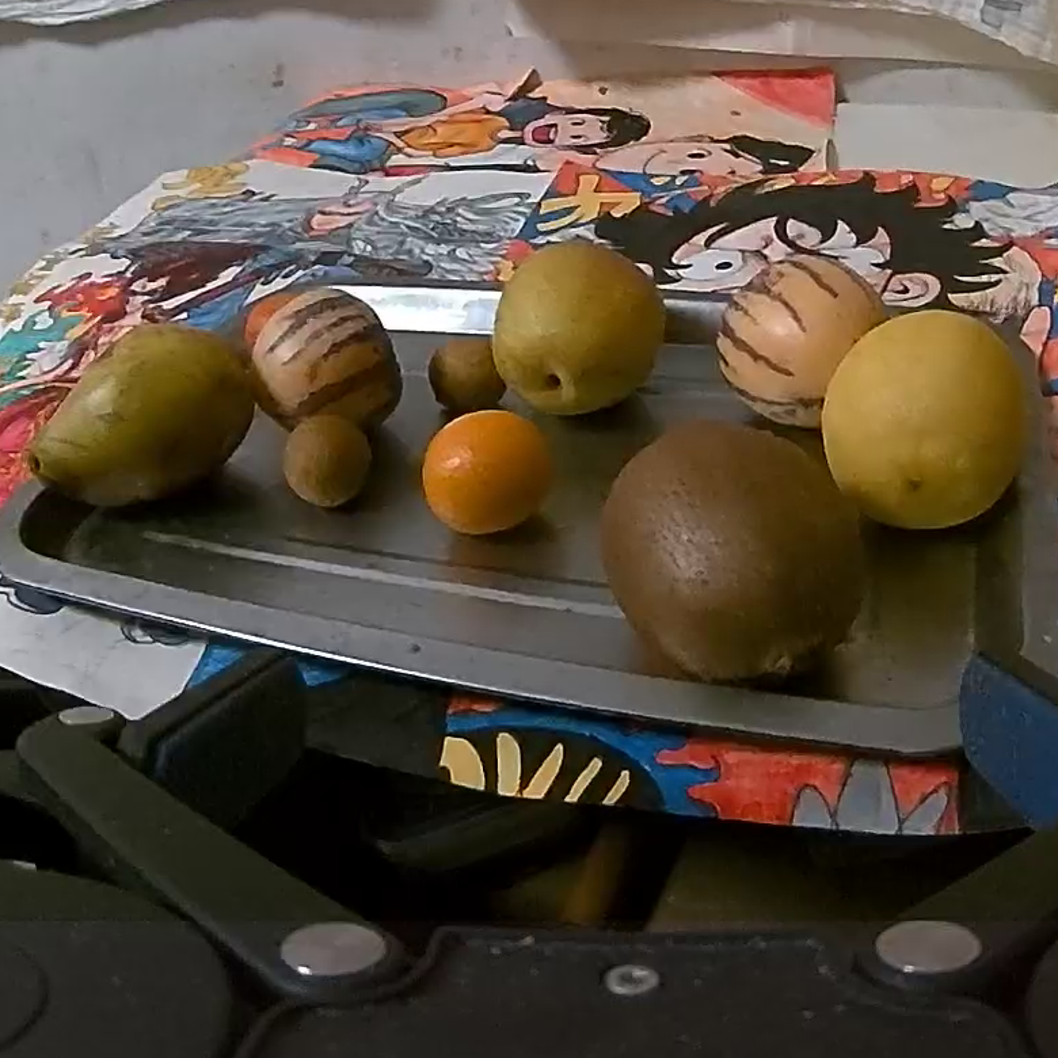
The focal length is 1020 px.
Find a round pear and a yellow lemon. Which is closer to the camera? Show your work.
Round pear: at (578, 327), depth ~ 30.5 cm
Yellow lemon: at (921, 418), depth ~ 24.3 cm
Compare the depths: 24.3 < 30.5
Answer: yellow lemon
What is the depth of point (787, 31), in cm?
60.3
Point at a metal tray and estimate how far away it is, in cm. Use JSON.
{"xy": [379, 578], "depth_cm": 27.4}
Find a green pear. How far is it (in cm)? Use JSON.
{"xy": [148, 415], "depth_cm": 27.9}
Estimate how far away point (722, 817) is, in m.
0.195
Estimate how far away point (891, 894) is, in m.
0.183
